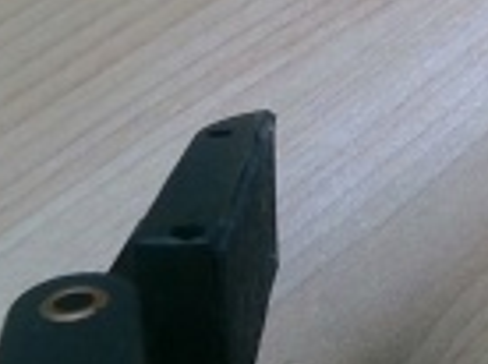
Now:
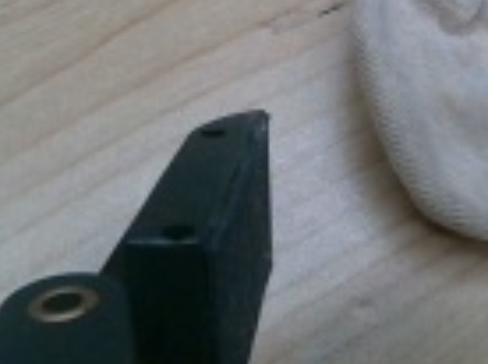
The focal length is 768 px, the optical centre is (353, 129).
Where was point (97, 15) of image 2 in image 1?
out of view
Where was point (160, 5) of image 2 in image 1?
out of view
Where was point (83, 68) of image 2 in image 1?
out of view
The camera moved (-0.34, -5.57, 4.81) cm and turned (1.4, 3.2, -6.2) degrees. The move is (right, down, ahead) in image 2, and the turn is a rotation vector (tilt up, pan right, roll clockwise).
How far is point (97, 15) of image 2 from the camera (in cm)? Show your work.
Same point in image 1: out of view, so can't triangulate
Depth: about 15.3 cm
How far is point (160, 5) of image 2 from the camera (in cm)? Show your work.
Same point in image 1: out of view, so can't triangulate
Depth: about 15.6 cm
